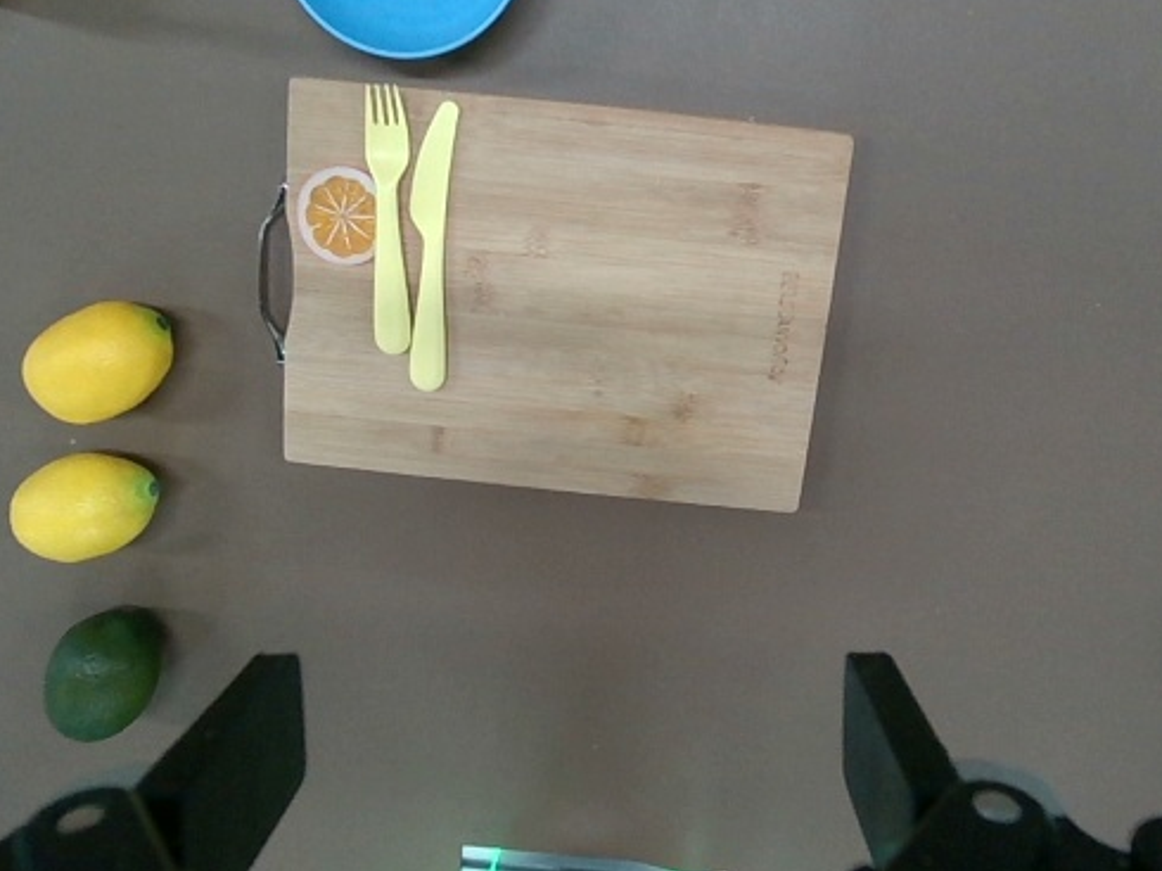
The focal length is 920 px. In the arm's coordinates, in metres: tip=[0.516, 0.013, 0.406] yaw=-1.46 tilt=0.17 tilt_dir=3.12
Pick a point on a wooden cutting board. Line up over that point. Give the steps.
Wooden cutting board: at (643, 257)
Spot straight below the gripper: (631, 257)
Offset right in the picture ≈ 0.007 m
Offset up in the picture ≈ -0.001 m
Picture right, in the arm's axes = (cos(yaw), sin(yaw)) = (cos(-1.46), sin(-1.46)) = (0.111, -0.994)
Picture up, in the arm's axes = (-sin(yaw), cos(yaw)) = (0.994, 0.111)
Move = offset right × picture right + offset up × picture up = 0.007 × (0.111, -0.994) + (-0.001) × (0.994, 0.111) = (0.000, -0.007) m
Target = tip + move = (0.516, 0.013) + (0.000, -0.007) = (0.516, 0.006) m
Distance to move = √(0.000² + (-0.007)²) = 0.007 m
Lined up to begin with (within 0.02 m)? 0.007 < 0.02, so yes
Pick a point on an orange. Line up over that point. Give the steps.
Orange: at (337, 226)
Spot straight below the gripper: (631, 257)
Offset right in the picture ≈ -0.172 m
Offset up in the picture ≈ 0.022 m
Picture right, in the arm's axes = (cos(yaw), sin(yaw)) = (cos(-1.46), sin(-1.46)) = (0.111, -0.994)
Picture up, in the arm's axes = (-sin(yaw), cos(yaw)) = (0.994, 0.111)
Move = offset right × picture right + offset up × picture up = -0.172 × (0.111, -0.994) + 0.022 × (0.994, 0.111) = (0.003, 0.173) m
Target = tip + move = (0.516, 0.013) + (0.003, 0.173) = (0.519, 0.186) m
Distance to move = √(0.003² + 0.173²) = 0.173 m
Lined up to begin with (within 0.02 m)? 0.173 ≥ 0.02, so no
